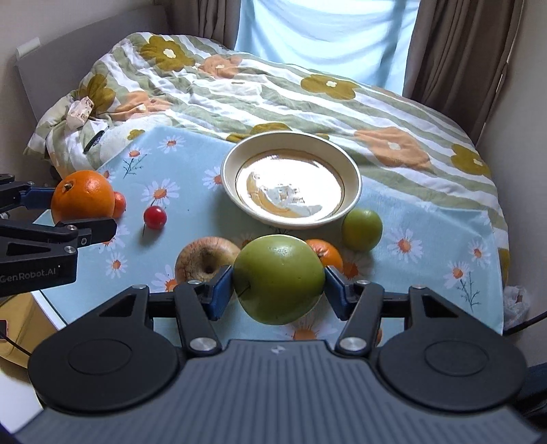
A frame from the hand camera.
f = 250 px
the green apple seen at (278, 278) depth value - 12 centimetres.
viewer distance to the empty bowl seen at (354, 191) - 35 centimetres.
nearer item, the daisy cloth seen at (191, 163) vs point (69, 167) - The daisy cloth seen at (191, 163).
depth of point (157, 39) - 104 centimetres.
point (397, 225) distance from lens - 35 centimetres.
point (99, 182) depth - 15 centimetres.
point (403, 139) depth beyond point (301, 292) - 70 centimetres.
